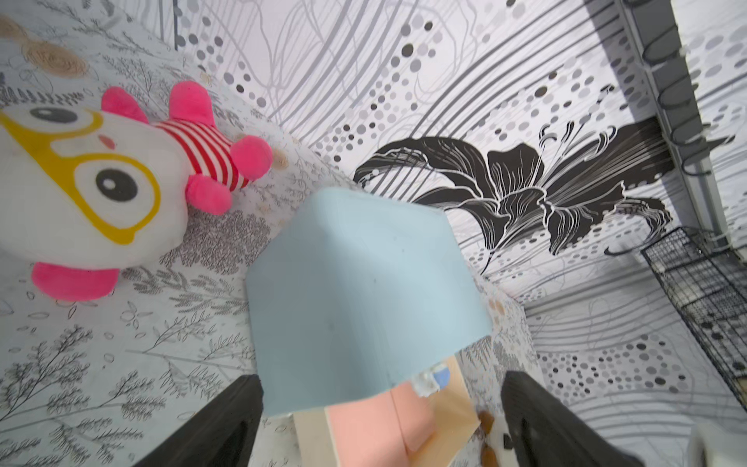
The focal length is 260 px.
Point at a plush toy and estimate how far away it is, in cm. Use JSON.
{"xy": [102, 177], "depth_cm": 17.5}
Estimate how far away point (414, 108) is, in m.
0.409
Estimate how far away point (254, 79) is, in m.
0.382
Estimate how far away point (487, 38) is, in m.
0.342
